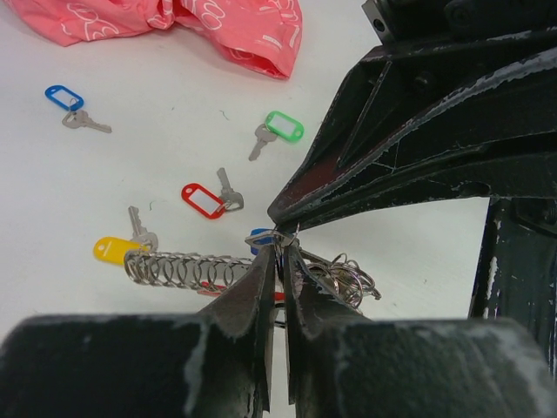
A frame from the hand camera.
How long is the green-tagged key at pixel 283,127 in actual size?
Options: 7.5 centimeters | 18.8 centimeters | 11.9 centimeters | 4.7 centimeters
4.7 centimeters
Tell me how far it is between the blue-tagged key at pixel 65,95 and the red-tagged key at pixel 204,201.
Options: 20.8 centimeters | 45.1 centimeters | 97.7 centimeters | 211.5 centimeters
20.8 centimeters
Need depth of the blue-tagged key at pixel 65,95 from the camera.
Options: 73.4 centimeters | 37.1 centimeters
37.1 centimeters
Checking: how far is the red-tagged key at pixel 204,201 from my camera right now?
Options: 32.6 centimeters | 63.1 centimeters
32.6 centimeters
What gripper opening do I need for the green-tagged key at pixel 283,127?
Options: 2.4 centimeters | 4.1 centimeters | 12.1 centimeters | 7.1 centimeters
2.4 centimeters
